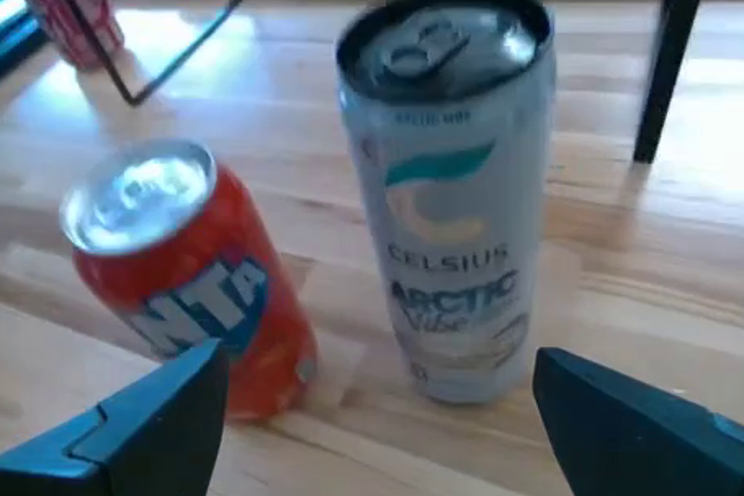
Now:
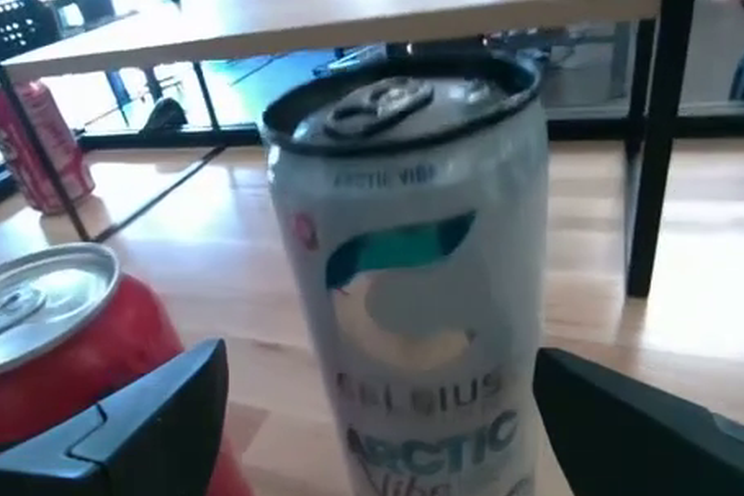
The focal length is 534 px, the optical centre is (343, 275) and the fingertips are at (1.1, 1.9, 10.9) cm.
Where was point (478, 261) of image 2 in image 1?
[495, 174]
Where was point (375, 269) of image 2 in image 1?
[421, 178]
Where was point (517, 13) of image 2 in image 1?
out of view
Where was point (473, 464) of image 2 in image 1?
[484, 305]
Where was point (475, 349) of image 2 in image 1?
[489, 231]
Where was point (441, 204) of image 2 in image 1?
[471, 137]
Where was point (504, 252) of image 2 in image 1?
[514, 168]
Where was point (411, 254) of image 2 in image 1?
[447, 169]
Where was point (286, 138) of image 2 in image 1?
[355, 78]
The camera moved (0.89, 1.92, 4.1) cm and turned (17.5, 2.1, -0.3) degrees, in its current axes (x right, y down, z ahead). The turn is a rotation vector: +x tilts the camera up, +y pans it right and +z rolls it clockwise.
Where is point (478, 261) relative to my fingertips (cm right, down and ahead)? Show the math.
Match in image 1: (495, 174)
Lens distortion: small
Corrected for the turn = (495, 174) rotated by (-17.5, -2.1, 0.3) degrees = (473, 340)
Shift in y = 340 - 261 = 79 px
Pixels from centre = 340 - 275 = 65 px
Depth = (focal length * move down - pixels from centre * move ahead) / shift = (534 * 1.92 - 65 * 4.1) / 79 = (1025.28 - 266.5) / 79 = 758.78 / 79 = 9.6 cm
Right of the camera = (x - centre x) * depth / focal length = (478 - 343) * 9.6 / 534 = 2.4 cm
Down from the camera = (y - centre y) * depth / focal length = (261 - 275) * 9.6 / 534 = -0.3 cm
From the fingertips = (right, down, depth) - fingertips = (2.4, -0.3, 9.6) - (1.1, 1.9, 10.9) = (1.3, -2.2, -1.3) cm
Between the fingers? no
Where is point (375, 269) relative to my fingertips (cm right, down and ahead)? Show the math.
Match in image 1: (421, 178)
Lens distortion: small
Corrected for the turn = (421, 178) rotated by (-17.5, -2.1, 0.3) degrees = (400, 343)
Shift in y = 343 - 269 = 74 px
Pixels from centre = 343 - 275 = 68 px
Depth = (focal length * move down - pixels from centre * move ahead) / shift = (534 * 1.92 - 68 * 4.1) / 74 = (1025.28 - 278.8) / 74 = 746.48 / 74 = 10.1 cm
Right of the camera = (x - centre x) * depth / focal length = (375 - 343) * 10.1 / 534 = 0.6 cm
Down from the camera = (y - centre y) * depth / focal length = (269 - 275) * 10.1 / 534 = -0.1 cm
From the fingertips = (right, down, depth) - fingertips = (0.6, -0.1, 10.1) - (1.1, 1.9, 10.9) = (-0.5, -2.0, -0.8) cm
Between the fingers? no
